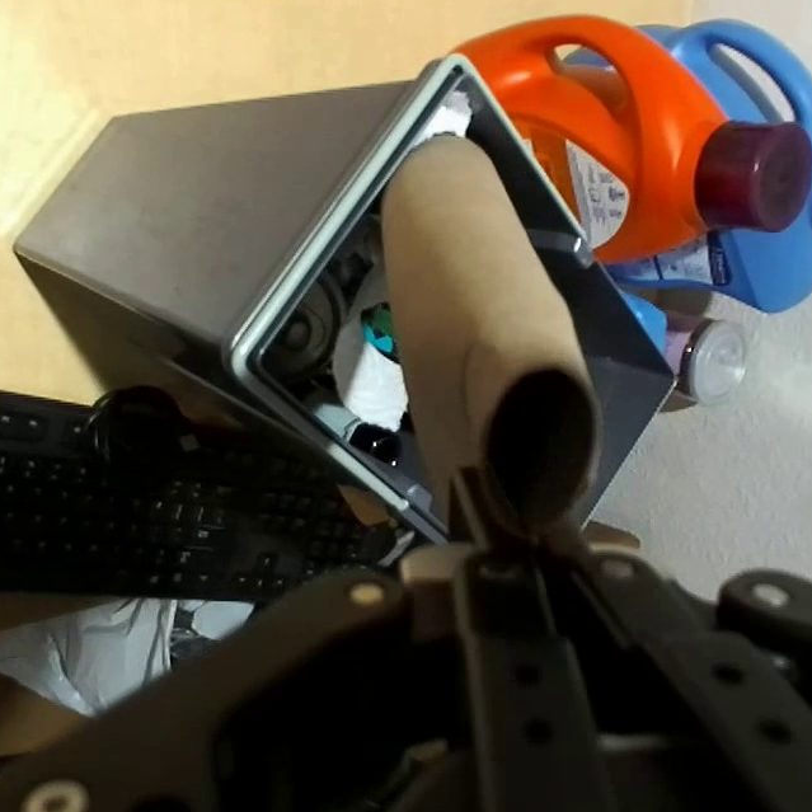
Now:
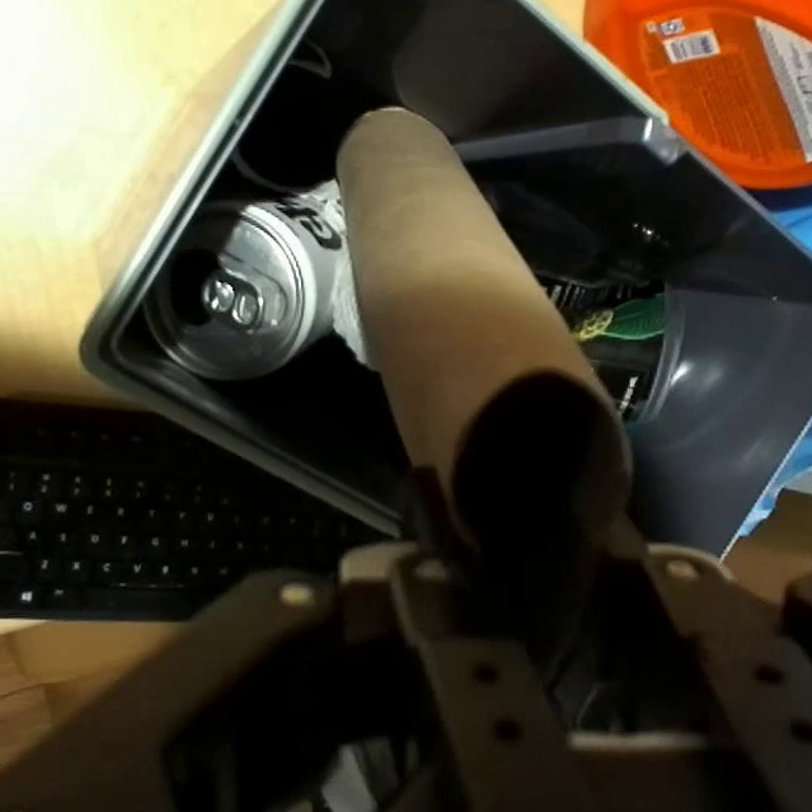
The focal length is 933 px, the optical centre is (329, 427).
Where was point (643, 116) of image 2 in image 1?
[572, 228]
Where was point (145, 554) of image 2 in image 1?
[26, 530]
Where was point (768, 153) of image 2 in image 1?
hidden
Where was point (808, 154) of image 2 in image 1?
[588, 244]
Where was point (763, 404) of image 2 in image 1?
[604, 429]
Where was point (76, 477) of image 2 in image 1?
out of view
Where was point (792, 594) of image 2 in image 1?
on the gripper
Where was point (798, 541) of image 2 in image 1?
hidden
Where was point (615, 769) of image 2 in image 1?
on the gripper
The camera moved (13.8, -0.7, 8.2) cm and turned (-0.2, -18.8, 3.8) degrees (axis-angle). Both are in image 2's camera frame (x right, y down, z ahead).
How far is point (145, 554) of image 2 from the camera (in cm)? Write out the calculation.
In image 1: (26, 530)
Lens distortion: small
Corrected for the turn = (26, 530) rotated by (0.2, 18.8, -3.8) degrees = (349, 531)
Parallax in x = 349 - 145 = 204 px
Pixels from centre = 349 - 329 = 20 px
Depth = (focal length * move right - pixels from centre * move ahead) / parallax = (933 * 13.8 - 20 * 8.2) / 204 = (12875.4 - 164) / 204 = 12711.4 / 204 = 62.3 cm
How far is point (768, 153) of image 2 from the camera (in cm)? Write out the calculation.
In image 1: hidden, so can't triangulate
Estimated depth: about 56.8 cm
